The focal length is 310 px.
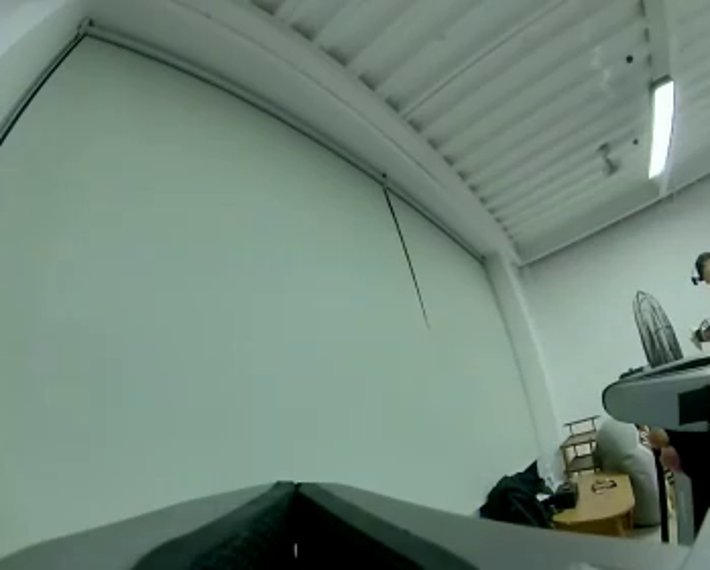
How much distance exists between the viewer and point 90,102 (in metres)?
0.669

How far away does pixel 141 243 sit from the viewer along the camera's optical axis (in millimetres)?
622

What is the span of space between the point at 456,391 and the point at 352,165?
4.433ft

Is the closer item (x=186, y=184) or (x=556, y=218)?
(x=186, y=184)

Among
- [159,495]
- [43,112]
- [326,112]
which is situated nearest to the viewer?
[159,495]

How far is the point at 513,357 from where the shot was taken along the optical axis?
2.704m

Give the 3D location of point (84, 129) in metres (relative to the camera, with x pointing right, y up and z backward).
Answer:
(-0.715, 0.474, -0.621)

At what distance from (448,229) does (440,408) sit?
5.703 feet

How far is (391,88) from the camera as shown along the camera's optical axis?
5.896 ft

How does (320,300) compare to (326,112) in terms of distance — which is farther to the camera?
(326,112)

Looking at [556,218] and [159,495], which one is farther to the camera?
[556,218]

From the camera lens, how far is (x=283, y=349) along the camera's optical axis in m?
0.803

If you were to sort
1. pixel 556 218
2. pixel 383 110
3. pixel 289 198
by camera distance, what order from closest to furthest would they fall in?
pixel 289 198, pixel 383 110, pixel 556 218

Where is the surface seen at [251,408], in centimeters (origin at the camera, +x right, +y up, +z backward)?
(-23.6, -28.6, -64.6)

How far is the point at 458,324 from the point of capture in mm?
1900

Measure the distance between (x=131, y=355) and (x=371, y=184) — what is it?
1.636 meters

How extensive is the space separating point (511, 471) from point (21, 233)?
2540 millimetres

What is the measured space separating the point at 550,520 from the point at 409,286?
148.0 cm

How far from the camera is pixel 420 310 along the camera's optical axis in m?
1.555

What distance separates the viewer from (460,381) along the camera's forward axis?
1596 millimetres

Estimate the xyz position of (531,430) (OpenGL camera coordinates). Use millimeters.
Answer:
(1603, -1202, -2419)

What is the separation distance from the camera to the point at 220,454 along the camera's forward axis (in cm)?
53.8

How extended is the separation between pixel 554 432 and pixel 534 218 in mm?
2181
